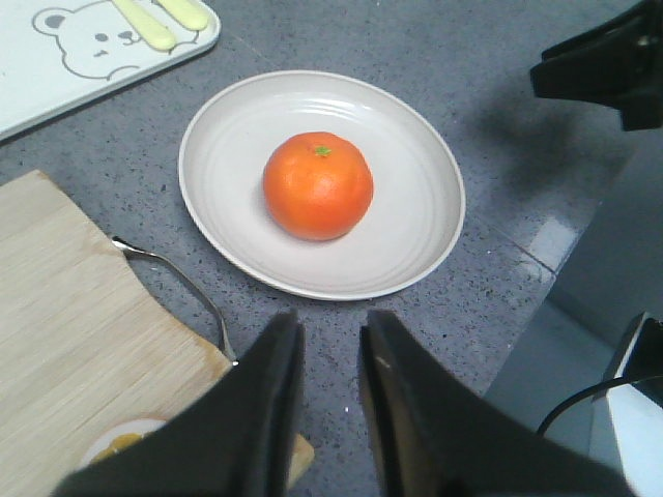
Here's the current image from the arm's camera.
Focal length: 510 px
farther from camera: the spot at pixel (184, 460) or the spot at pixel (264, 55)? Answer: The spot at pixel (264, 55).
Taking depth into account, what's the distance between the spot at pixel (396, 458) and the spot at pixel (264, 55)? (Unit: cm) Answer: 41.9 cm.
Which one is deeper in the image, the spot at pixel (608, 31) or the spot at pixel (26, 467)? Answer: The spot at pixel (608, 31).
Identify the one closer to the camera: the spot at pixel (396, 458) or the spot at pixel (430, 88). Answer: The spot at pixel (396, 458).
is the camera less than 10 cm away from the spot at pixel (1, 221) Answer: No.
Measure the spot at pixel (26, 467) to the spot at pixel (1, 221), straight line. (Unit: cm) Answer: 13.8 cm.
